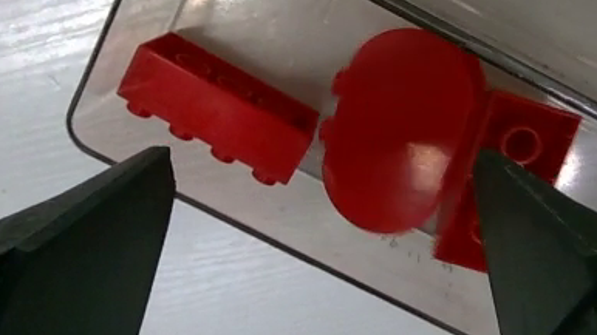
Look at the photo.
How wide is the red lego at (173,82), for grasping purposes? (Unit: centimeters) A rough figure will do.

3 cm.

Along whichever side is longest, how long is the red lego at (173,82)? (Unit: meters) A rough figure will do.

0.06 m.

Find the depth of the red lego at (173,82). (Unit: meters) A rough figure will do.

0.19 m.

